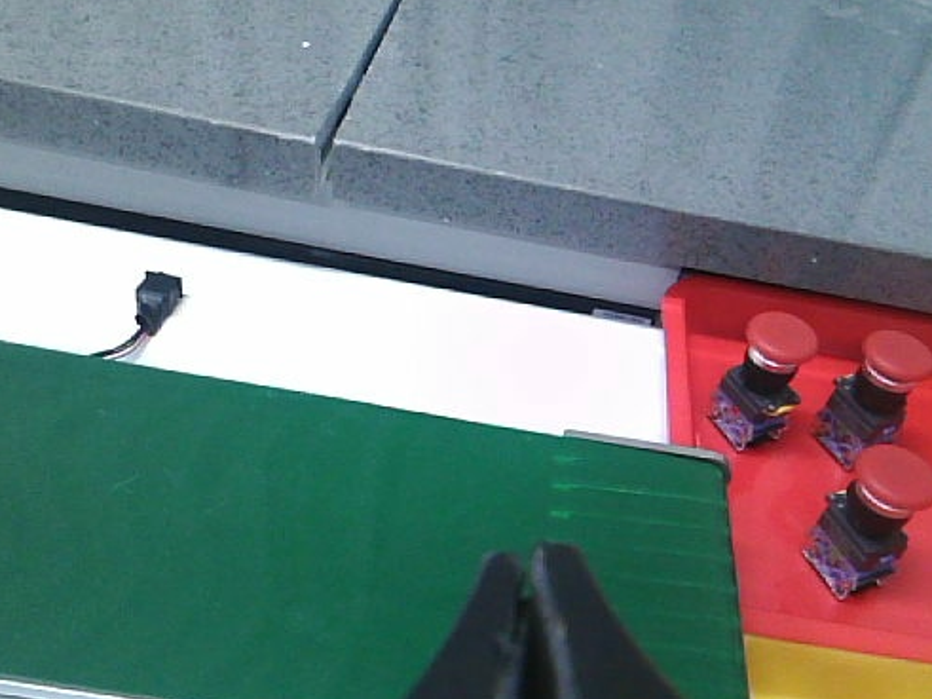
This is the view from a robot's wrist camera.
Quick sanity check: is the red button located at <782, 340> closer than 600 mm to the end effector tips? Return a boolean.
true
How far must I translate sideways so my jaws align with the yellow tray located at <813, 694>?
126 mm right
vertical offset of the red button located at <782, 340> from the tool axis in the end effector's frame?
88 mm down
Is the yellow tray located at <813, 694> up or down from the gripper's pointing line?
down
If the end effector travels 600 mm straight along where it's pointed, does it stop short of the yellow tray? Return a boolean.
false
